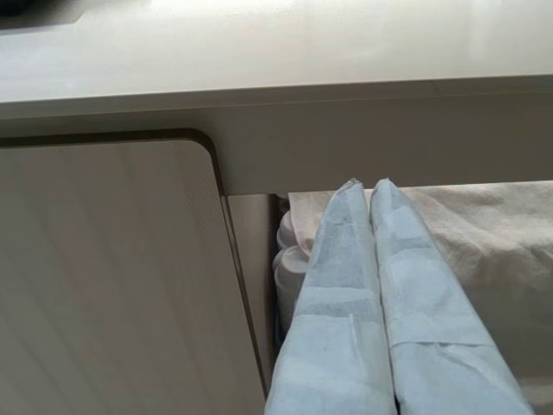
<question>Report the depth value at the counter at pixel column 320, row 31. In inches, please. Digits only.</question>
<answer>18.4</answer>
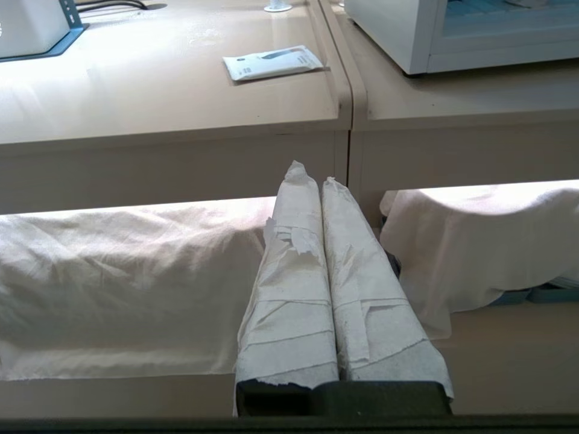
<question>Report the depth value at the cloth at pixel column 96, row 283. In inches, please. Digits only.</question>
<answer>29.1</answer>
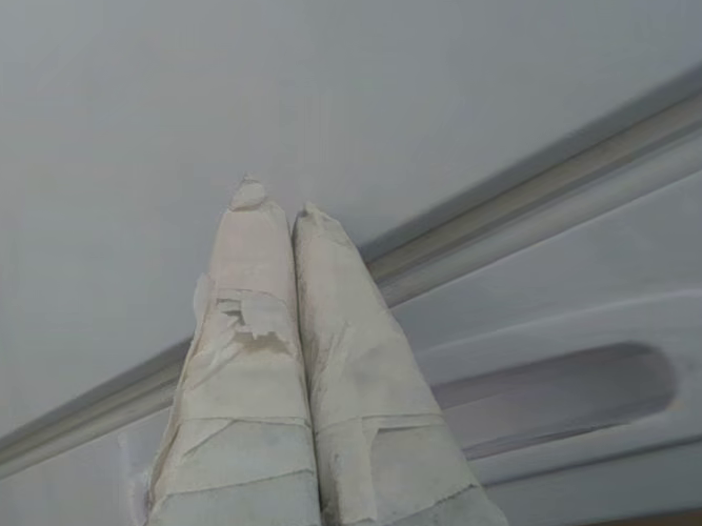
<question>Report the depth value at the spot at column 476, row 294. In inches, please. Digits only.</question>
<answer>5.3</answer>
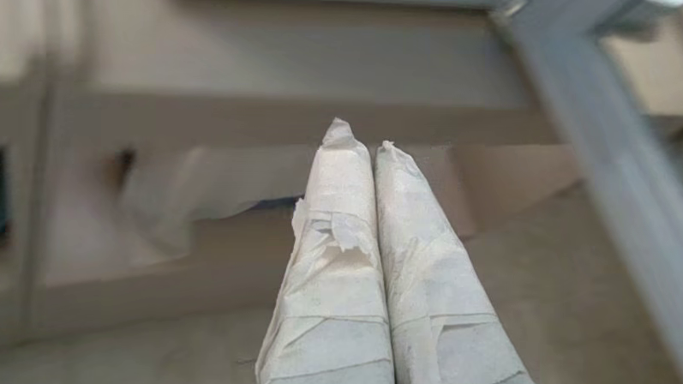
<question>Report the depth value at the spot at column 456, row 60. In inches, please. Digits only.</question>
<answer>21.0</answer>
